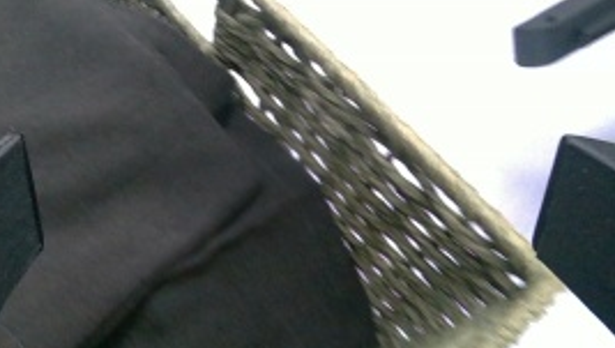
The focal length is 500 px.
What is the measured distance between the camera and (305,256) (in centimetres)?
19.6

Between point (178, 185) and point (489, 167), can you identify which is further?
point (489, 167)

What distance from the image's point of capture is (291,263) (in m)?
0.193

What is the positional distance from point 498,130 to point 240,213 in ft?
0.695

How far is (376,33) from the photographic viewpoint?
36.3cm

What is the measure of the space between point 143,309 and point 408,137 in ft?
0.341

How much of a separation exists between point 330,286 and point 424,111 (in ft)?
0.557

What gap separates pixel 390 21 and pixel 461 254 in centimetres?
25.6

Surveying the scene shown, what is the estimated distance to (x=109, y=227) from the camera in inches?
6.81

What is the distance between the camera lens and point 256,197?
0.640 feet

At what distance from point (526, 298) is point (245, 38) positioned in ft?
0.426

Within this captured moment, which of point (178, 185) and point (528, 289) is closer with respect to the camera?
point (528, 289)

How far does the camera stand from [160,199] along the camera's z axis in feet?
0.596

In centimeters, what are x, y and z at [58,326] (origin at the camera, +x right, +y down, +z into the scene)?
(-7.9, 4.8, 14.8)

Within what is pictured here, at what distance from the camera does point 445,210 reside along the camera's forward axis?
0.504ft

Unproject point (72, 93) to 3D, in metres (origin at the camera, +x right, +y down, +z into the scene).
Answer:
(-0.091, -0.031, 0.187)

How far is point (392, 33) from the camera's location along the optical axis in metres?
0.368

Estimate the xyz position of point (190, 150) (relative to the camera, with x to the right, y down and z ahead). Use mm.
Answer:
(-45, -9, 188)

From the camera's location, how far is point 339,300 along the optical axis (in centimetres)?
19.6

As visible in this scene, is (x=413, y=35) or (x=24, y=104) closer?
(x=24, y=104)

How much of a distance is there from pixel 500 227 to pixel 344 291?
2.95 inches

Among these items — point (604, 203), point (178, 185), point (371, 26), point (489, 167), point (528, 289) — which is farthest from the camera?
point (371, 26)

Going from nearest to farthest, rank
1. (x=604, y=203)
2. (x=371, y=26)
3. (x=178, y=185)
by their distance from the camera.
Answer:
(x=604, y=203) → (x=178, y=185) → (x=371, y=26)
